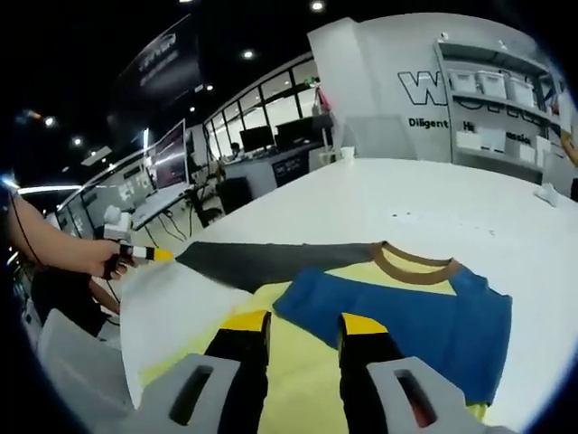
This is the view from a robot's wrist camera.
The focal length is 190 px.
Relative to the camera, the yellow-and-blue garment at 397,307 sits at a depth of 0.19 m.
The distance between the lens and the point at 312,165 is 2.40 m.
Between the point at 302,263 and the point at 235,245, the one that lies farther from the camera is the point at 235,245.
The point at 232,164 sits 2.48 m from the camera.
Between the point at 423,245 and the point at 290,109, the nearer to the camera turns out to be the point at 423,245.
